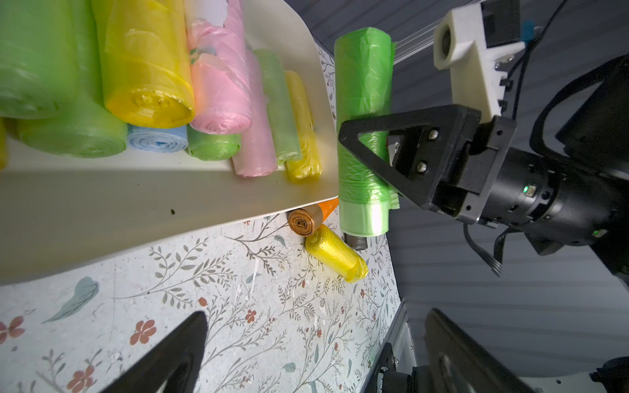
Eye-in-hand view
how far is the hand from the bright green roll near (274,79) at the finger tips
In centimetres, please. Around 27.8 cm, I'd say.
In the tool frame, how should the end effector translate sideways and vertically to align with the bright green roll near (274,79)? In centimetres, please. It's 5.2 cm left and 8.5 cm up in the gripper's frame.
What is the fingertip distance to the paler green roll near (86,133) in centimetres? The gap is 16.3 cm.
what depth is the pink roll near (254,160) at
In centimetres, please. Roughly 24.5 cm from the viewpoint.
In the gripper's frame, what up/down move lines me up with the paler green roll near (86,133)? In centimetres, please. The up/down offset of the paler green roll near (86,133) from the tool axis, in the end effector's frame, is 6.1 cm up.
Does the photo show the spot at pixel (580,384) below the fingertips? Yes.
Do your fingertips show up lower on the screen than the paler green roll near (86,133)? Yes.
